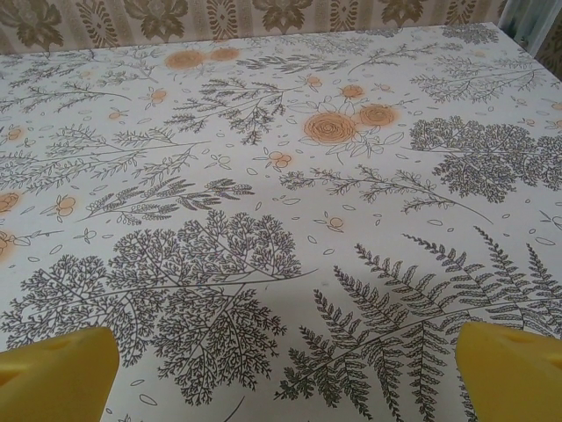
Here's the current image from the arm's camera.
**Distance between the spot at pixel (19, 352) and the spot at pixel (125, 28) please
In cm, please. Format: JSON**
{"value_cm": 41.8}

**What is the direct line distance between the spot at pixel (393, 342) and the spot at pixel (244, 283) (cm)? Format: JSON**
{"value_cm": 7.9}

**What's the range from the camera to the spot at pixel (393, 342) (cm)? Format: JSON**
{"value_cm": 15.9}

**What's the camera depth reading for the spot at pixel (234, 256) (cm)? Format: JSON**
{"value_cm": 19.3}

**So how far away from us is the spot at pixel (19, 352) in this picture (cm)? Format: JSON**
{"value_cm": 7.6}

**Order the spot at pixel (125, 28) and the spot at pixel (247, 196) by distance to the camera: which is closest? Format: JSON**
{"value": "spot at pixel (247, 196)"}

**What's the camera depth reading for the spot at pixel (244, 283) (cm)? Format: JSON**
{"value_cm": 18.2}

**Please tell me the depth of the spot at pixel (205, 159) as seen from the camera. In cm, please. Format: JSON**
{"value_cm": 24.6}

